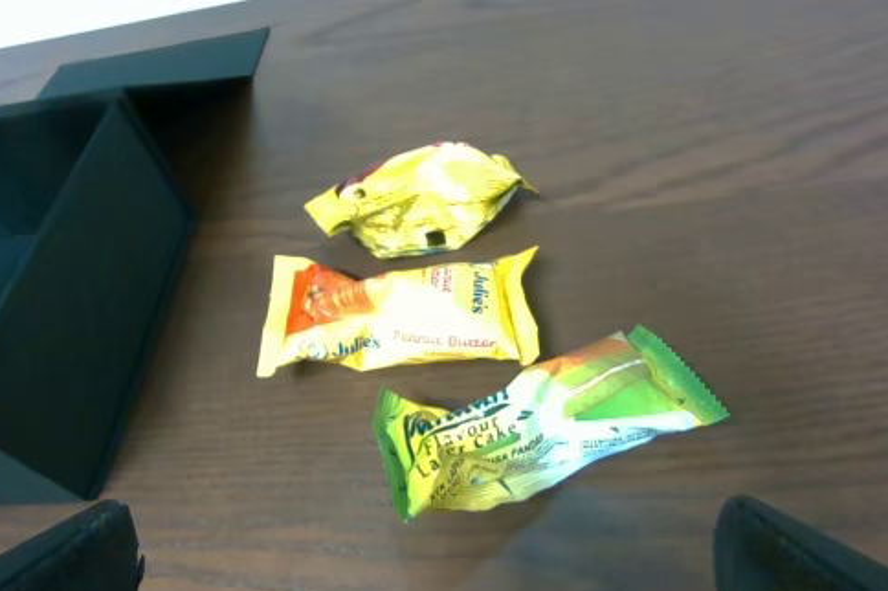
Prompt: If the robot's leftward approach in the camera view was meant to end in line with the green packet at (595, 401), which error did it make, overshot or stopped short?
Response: overshot

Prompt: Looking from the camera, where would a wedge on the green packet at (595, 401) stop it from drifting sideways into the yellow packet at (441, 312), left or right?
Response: left

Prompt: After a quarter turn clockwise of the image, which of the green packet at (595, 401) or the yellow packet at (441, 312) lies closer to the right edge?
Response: the yellow packet

